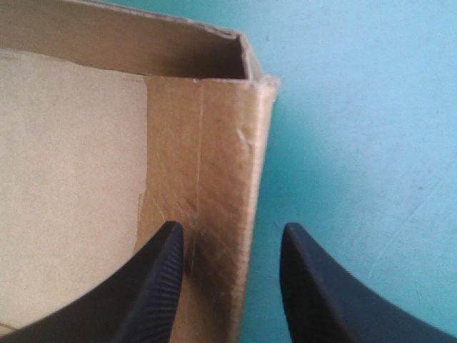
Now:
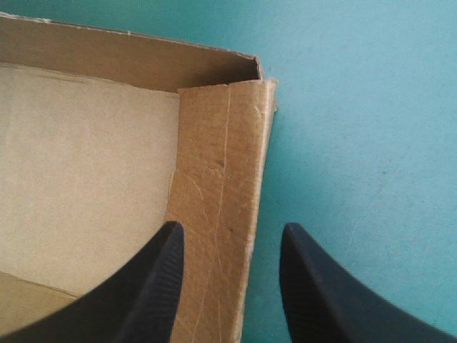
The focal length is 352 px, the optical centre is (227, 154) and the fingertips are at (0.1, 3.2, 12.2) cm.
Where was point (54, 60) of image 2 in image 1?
out of view
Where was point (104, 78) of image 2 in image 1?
[37, 52]
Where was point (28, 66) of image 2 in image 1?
out of view
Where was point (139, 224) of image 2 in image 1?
[96, 248]
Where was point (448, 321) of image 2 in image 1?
out of view
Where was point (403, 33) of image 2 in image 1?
out of view
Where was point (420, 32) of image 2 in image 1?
out of view
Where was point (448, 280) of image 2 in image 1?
out of view
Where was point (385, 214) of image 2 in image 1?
[419, 242]
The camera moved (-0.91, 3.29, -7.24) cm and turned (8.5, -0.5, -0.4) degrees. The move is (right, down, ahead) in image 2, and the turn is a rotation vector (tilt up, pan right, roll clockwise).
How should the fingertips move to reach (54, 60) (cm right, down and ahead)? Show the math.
Same point in image 1: out of view, so can't triangulate
Depth ≈ 25.4 cm
Right of the camera = (x - centre x) × depth / focal length = (54 - 227) × 25.4 / 352 = -12.5 cm
Down from the camera = (y - centre y) × depth / focal length = (60 - 154) × 25.4 / 352 = -6.8 cm
Offset = (right, down, depth) - fingertips = (-12.5, -6.8, 25.4) - (0.1, 3.2, 12.2) = (-12.6, -10.0, 13.2) cm
Would the fingertips close on that exact spot? no
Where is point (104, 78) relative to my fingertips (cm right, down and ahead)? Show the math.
Same point in image 1: (37, 52)
Lens distortion: small
With the camera's turn undone = (37, 52) rotated by (-8.5, 0.5, 0.4) degrees = (47, 106)
Parallax in x = 47 - 104 = -57 px
Pixels from centre = 47 - 227 = -180 px
Depth = (focal length × move right - pixels from centre × move ahead) / parallax = (352 × (-0.91) - (-180) × (-7.24)) / (-57) = (-320.32 - 1303.2) / (-57) = -1623.52 / (-57) = 28.5 cm
Right of the camera = (x - centre x) × depth / focal length = (104 - 227) × 28.5 / 352 = -10.0 cm
Down from the camera = (y - centre y) × depth / focal length = (78 - 154) × 28.5 / 352 = -6.2 cm
Offset = (right, down, depth) - fingertips = (-10.0, -6.2, 28.5) - (0.1, 3.2, 12.2) = (-10.1, -9.4, 16.3) cm
Would the fingertips close on that exact spot? no
